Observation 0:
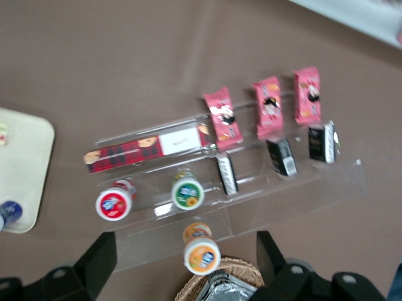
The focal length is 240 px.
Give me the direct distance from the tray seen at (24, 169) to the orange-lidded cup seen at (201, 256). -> Estimated: 0.454 meters.
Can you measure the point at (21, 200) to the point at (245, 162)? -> Best guess: 0.530 meters.
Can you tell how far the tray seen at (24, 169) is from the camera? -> 0.543 meters from the camera.
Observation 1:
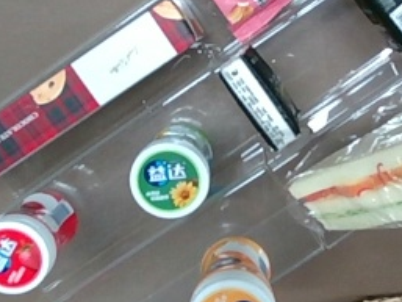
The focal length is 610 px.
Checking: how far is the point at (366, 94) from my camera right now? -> Roughly 0.564 meters.
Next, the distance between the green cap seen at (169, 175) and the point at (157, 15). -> My estimate is 0.127 meters.
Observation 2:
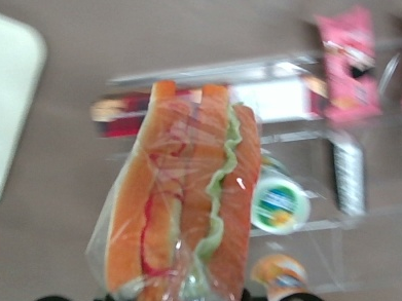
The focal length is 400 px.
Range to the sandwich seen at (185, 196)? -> I'd say 0.125 meters.
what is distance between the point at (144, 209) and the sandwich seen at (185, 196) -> The distance is about 0.014 meters.
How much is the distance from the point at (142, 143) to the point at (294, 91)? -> roughly 0.295 meters
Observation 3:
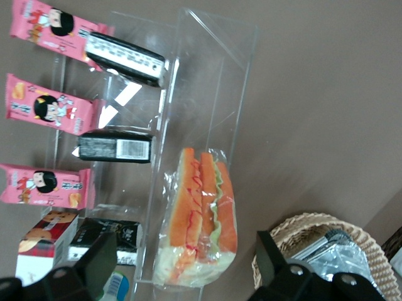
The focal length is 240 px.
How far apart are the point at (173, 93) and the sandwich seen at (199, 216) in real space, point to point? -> They're about 0.251 meters apart.
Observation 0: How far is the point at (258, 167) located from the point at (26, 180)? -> approx 0.547 meters
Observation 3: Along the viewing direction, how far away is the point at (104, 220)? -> Close to 0.306 meters.
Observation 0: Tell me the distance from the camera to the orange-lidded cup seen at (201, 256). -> Roughly 0.371 meters from the viewpoint.
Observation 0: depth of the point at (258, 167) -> Depth: 0.612 meters.
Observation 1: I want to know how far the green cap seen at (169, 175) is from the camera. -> 0.424 meters or so.
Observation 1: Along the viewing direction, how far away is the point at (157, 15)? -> Roughly 0.460 meters.
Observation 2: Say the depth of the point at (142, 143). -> Its depth is about 0.139 meters.
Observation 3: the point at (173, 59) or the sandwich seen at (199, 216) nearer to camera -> The sandwich seen at (199, 216) is nearer.
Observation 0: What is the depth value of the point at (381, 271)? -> It's roughly 0.688 meters from the lens.
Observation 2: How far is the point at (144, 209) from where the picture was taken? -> About 0.119 meters from the camera.
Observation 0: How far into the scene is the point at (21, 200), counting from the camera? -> It's 0.548 meters away.
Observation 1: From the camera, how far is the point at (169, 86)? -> It's about 0.567 meters away.
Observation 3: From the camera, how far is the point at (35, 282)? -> Depth: 0.099 meters.
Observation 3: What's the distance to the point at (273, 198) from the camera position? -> 0.432 meters, roughly.
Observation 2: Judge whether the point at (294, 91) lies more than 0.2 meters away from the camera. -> yes
